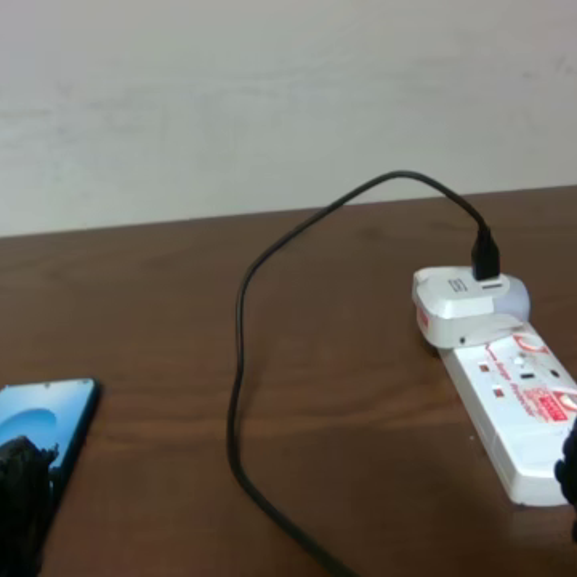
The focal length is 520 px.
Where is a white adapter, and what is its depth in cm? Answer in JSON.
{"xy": [524, 399], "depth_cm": 29.6}
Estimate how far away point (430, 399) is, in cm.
33.6
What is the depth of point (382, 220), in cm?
57.0
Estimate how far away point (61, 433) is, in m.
0.327
